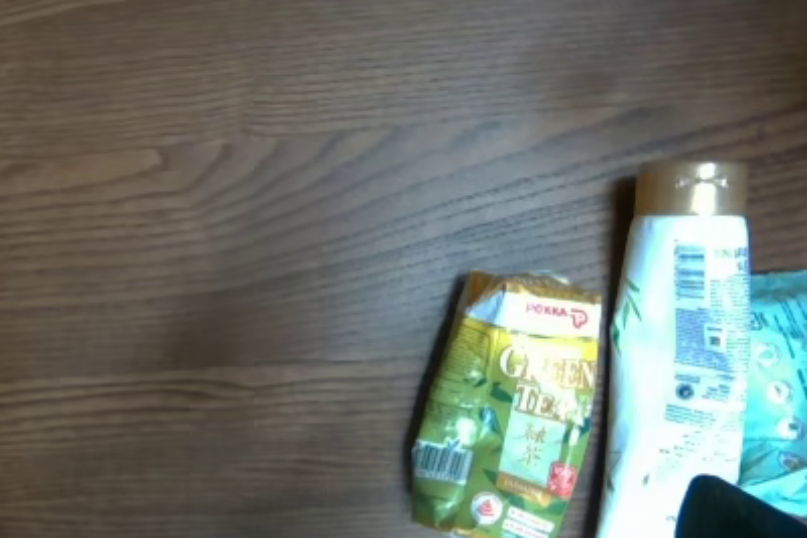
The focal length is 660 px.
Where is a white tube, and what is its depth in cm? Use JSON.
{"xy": [678, 329], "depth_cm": 30.9}
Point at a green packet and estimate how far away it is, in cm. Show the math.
Location: (501, 446)
Endpoints: (433, 388), (587, 434)
Size in the image = sqrt((587 - 433)^2 + (434 - 388)^2) = 161 px
True size ≈ 7.4 cm
Distance = focal length * true size / size in the image = 660 * 7.4 / 161 = 30.3 cm
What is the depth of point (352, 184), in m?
0.359
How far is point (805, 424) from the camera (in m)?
0.308
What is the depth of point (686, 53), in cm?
35.3
